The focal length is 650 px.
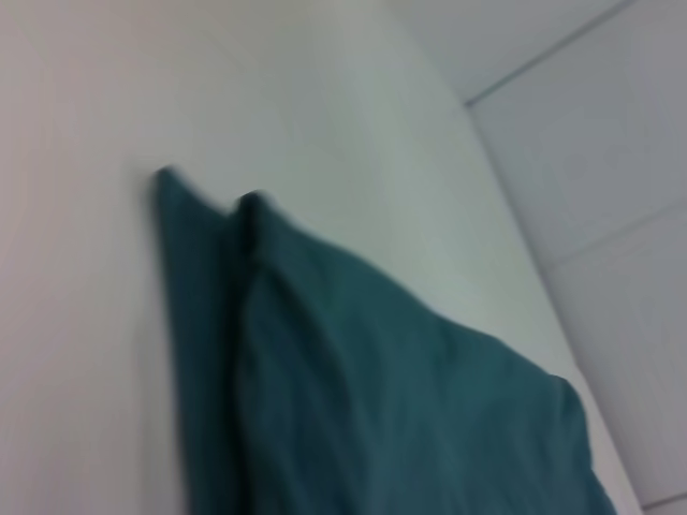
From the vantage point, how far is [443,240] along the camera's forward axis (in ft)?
2.050

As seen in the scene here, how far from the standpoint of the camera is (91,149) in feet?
0.839

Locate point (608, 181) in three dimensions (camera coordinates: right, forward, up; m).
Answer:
(0.443, 1.076, 0.132)

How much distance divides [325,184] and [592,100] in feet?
2.845

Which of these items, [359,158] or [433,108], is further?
[433,108]

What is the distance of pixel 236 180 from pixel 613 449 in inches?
29.28

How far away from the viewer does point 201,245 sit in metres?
0.281

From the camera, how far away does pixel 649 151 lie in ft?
3.460

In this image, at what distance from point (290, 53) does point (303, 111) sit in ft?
0.216

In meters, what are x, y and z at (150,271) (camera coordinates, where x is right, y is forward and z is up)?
(-0.071, 0.250, -0.004)

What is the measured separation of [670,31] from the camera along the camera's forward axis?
1.107m

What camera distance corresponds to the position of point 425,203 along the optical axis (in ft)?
2.083

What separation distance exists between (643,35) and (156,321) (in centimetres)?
114.8

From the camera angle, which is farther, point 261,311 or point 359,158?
point 359,158

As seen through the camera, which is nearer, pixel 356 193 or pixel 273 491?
pixel 273 491

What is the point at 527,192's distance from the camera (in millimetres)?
1153

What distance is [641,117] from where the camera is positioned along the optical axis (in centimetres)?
108.4

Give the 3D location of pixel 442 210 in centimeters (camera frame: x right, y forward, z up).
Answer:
(11.0, 67.5, 5.3)

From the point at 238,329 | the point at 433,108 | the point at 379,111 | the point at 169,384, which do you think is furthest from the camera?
the point at 433,108

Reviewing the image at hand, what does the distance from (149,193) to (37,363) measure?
0.333 ft

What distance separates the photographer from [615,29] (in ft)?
3.821

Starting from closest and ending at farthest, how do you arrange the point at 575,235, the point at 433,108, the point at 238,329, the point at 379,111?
the point at 238,329 < the point at 379,111 < the point at 433,108 < the point at 575,235

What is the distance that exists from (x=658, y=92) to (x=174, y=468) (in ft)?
3.606
